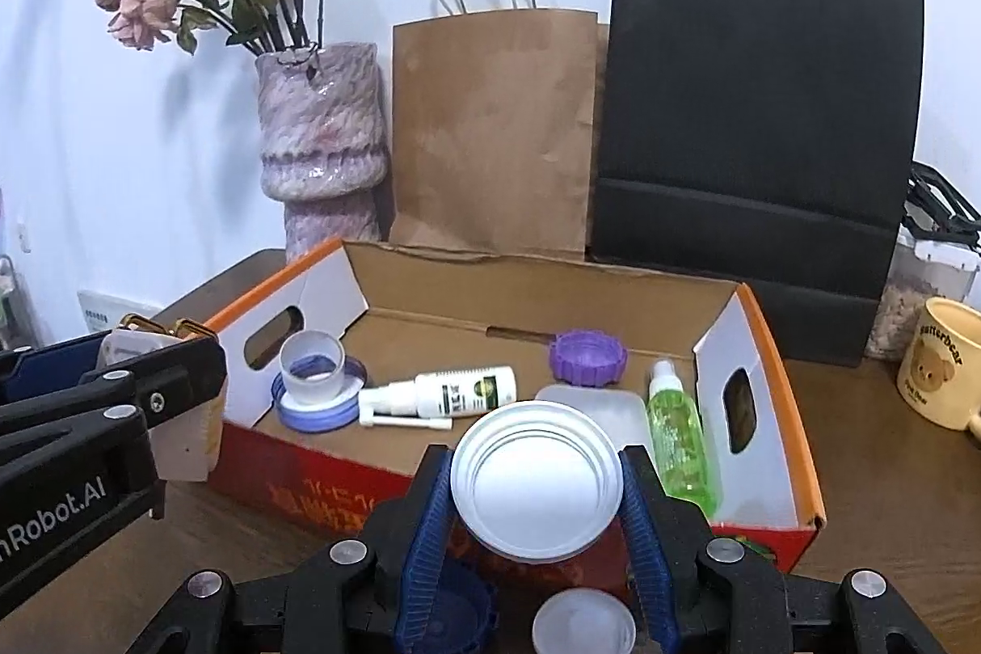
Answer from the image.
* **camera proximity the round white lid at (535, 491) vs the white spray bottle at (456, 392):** round white lid
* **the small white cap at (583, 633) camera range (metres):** 0.166
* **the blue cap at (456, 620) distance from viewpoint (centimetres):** 16.9
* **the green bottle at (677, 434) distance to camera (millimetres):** 248
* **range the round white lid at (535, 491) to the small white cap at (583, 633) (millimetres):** 99
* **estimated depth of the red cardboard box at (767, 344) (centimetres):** 25.8
